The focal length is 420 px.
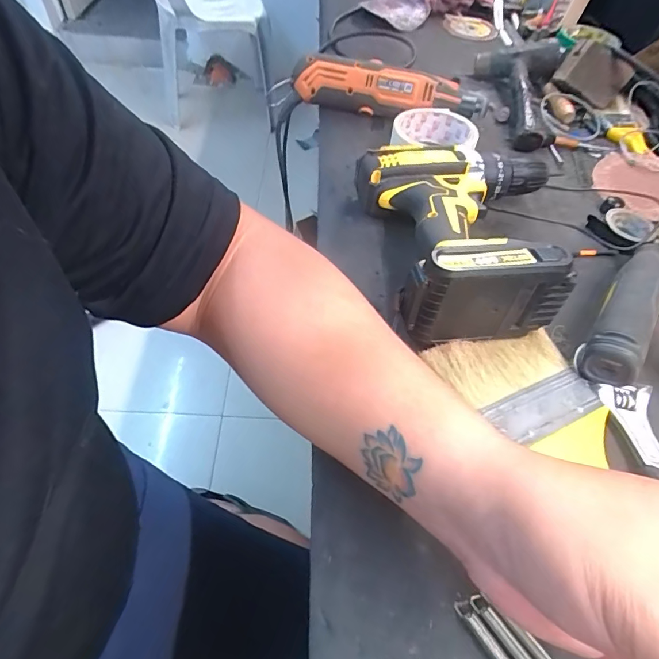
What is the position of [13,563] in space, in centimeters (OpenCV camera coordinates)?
(-16.3, 12.1, 21.7)

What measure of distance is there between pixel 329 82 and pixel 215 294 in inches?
14.57

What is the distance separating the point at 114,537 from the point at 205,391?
2.558 feet

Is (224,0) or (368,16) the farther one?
(224,0)

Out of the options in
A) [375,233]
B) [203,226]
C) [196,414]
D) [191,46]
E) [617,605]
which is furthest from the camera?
[191,46]

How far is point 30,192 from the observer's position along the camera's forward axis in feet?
0.654

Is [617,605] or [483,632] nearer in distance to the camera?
[617,605]

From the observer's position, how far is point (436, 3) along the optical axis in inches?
28.81

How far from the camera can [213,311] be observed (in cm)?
28.7

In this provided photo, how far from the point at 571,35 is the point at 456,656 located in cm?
84.8

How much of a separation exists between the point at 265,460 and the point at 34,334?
0.913 m

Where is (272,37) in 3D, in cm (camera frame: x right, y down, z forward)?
(-22.0, -112.2, 160.7)

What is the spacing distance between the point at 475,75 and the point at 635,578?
689mm

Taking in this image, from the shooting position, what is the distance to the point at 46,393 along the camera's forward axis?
22.1 cm

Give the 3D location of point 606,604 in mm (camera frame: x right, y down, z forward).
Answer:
(88, 87, 133)

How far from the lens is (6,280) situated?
0.192 metres

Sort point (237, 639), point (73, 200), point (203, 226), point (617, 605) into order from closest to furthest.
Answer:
point (617, 605), point (73, 200), point (203, 226), point (237, 639)

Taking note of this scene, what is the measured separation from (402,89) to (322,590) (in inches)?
20.10

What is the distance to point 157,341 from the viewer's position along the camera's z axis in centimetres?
111.1

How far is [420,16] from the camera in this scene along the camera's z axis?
0.706 meters

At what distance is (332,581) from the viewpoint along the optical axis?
240 millimetres

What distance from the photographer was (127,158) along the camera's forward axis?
0.242 metres

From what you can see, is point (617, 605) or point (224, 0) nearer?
point (617, 605)
